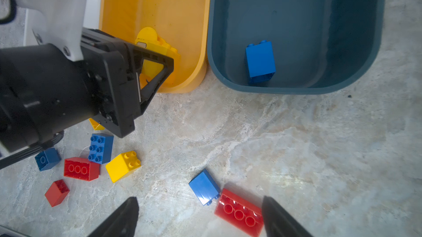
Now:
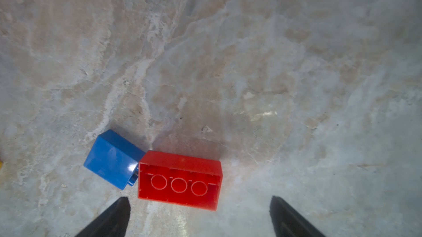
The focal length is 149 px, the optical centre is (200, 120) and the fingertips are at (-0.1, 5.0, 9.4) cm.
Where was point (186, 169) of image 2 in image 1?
[246, 207]
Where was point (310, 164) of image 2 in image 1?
[324, 235]
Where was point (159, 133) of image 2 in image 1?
[231, 180]
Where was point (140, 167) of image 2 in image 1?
[221, 196]
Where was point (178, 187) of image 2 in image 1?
[238, 216]
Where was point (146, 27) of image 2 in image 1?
[241, 128]
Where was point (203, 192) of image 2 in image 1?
[252, 224]
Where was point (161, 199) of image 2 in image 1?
[226, 220]
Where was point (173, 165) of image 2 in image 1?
[239, 201]
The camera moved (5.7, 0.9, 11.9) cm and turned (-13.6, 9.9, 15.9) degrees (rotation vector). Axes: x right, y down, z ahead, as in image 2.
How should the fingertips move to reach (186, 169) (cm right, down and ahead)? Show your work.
In image 1: (246, 207)
Lens distortion: small
With the camera's turn undone = (246, 207) rotated by (13.6, -9.9, -15.9) degrees = (231, 152)
Disparity in x = 231 - 186 = 45 px
Pixels from centre = 231 - 200 = 31 px
Depth = (focal length × move right - pixels from centre × move ahead) / disparity = (149 × 5.7 - 31 × 11.9) / 45 = (849.3 - 368.9) / 45 = 480.4 / 45 = 10.7 cm
Right of the camera ≈ -1.0 cm
Down from the camera ≈ 3.3 cm
From the fingertips = (right, down, depth) - fingertips = (-1.0, 3.3, 10.7) - (-0.1, 5.0, 9.4) = (-0.9, -1.7, 1.3) cm
Between the fingers? no
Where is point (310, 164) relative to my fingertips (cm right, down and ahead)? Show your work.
In image 1: (324, 235)
Lens distortion: small
With the camera's turn undone = (324, 235) rotated by (13.6, -9.9, -15.9) degrees = (292, 152)
Disparity in x = 292 - 310 = -18 px
Pixels from centre = 292 - 200 = 92 px
Depth = (focal length × move right - pixels from centre × move ahead) / disparity = (149 × 5.7 - 92 × 11.9) / (-18) = (849.3 - 1094.8) / (-18) = -245.5 / (-18) = 13.6 cm
Right of the camera ≈ 10.0 cm
Down from the camera ≈ 3.8 cm
From the fingertips = (right, down, depth) - fingertips = (10.0, 3.8, 13.6) - (-0.1, 5.0, 9.4) = (10.1, -1.2, 4.2) cm
Between the fingers? no
